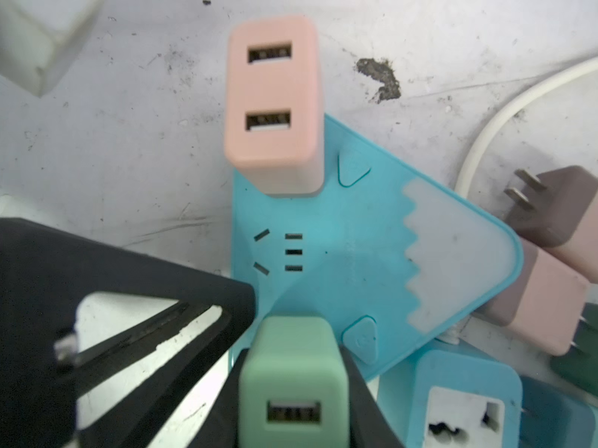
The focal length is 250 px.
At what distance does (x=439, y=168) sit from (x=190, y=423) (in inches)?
6.41

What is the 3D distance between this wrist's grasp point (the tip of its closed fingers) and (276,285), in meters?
0.03

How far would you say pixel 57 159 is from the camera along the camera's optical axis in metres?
0.14

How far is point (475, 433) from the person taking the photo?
0.368 feet

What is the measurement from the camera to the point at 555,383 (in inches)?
5.88

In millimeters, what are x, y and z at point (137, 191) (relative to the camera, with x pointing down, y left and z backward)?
(-17, 92, -140)

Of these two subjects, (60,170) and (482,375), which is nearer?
(482,375)

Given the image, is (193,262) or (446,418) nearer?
(446,418)

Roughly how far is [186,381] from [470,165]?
0.576 feet

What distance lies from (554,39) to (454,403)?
0.706 feet

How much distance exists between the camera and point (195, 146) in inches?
5.67

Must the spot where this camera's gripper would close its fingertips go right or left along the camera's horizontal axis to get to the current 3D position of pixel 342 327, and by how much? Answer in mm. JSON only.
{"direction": "right", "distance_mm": 21}

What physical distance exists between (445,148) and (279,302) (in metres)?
0.13

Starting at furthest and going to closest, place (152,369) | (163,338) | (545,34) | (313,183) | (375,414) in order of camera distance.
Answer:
(545,34)
(152,369)
(163,338)
(313,183)
(375,414)

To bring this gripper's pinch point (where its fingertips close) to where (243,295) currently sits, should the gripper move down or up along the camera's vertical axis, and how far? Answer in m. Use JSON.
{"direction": "up", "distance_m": 0.021}

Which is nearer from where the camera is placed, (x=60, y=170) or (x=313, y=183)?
(x=313, y=183)

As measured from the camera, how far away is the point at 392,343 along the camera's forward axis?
0.10 meters

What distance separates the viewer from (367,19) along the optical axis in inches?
6.19

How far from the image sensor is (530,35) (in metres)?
0.16

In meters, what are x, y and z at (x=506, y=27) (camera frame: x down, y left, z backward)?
(-0.119, -0.134, -0.163)

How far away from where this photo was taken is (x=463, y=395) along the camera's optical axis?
4.45 inches

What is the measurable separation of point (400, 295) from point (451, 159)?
9.7 cm

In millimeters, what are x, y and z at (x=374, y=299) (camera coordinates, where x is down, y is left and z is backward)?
(28, -30, -102)

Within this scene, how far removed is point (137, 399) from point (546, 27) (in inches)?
11.08

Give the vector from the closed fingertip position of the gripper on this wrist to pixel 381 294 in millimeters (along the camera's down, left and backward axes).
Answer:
(-22, -37, -7)

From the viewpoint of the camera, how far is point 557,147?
0.16m

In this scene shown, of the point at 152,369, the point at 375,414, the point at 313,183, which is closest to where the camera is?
the point at 375,414
